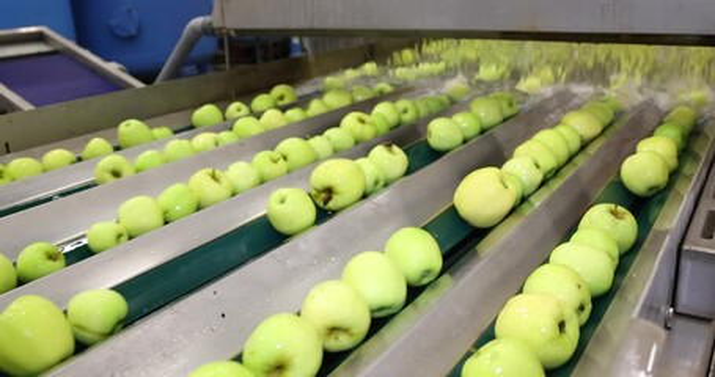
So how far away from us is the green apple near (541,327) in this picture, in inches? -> 31.9 in
